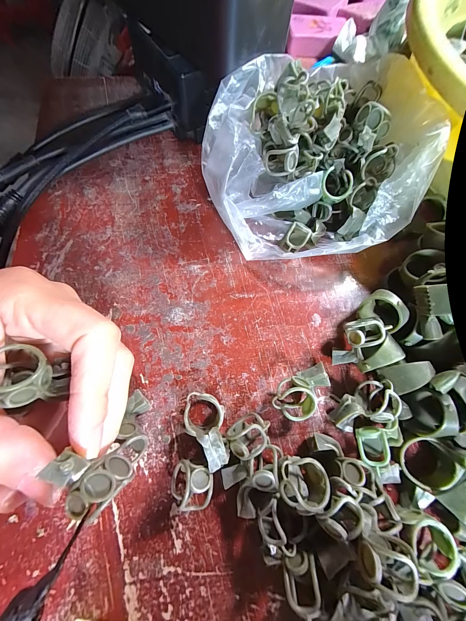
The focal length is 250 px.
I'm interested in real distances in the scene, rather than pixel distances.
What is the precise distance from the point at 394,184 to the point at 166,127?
0.171m

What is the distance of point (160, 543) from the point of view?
119 millimetres

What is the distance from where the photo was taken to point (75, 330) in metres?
0.091

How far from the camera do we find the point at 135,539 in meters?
0.120

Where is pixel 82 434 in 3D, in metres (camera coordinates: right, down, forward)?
(-0.051, 0.042, 0.084)

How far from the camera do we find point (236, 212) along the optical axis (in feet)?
0.498

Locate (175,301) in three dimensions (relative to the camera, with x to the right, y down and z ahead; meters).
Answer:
(-0.037, -0.006, 0.160)

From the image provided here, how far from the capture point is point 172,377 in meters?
0.144

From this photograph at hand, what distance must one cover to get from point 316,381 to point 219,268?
93mm

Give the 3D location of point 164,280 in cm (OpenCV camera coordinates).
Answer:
(-4.5, -2.0, 16.4)

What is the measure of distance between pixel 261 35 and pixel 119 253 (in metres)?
0.148

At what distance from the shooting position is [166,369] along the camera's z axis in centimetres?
14.6

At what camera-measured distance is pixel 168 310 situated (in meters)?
0.158

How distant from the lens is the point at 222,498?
0.127 m

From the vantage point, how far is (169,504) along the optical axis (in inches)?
4.91

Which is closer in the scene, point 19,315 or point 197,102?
point 19,315

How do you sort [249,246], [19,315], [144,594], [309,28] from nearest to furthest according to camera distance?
[19,315] < [144,594] < [249,246] < [309,28]

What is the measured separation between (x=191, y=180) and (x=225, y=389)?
155 millimetres

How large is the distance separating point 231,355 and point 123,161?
172 mm

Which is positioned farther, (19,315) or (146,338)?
(146,338)

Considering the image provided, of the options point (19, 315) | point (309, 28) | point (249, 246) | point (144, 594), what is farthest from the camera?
point (309, 28)

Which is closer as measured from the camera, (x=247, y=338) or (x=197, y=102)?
(x=247, y=338)

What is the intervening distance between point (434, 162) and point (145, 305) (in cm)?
18.1
